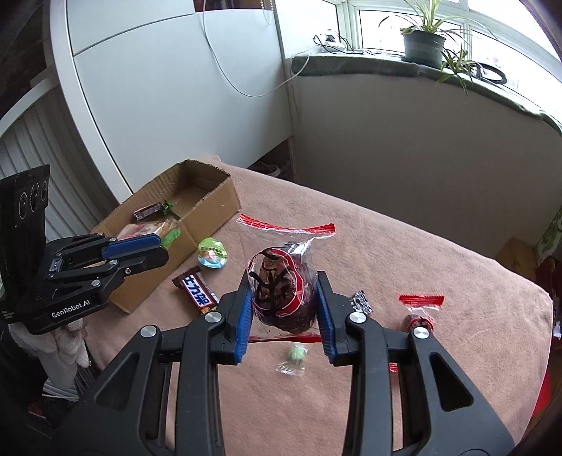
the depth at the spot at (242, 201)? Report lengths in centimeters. 35.8 cm
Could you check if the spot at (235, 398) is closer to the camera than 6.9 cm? nope
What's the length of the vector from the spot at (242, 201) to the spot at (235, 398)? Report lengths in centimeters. 29.1 cm
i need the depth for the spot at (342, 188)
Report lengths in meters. 0.832 m
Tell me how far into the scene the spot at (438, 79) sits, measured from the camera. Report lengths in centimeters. 35.9 cm
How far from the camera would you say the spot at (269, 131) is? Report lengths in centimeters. 70.2 cm
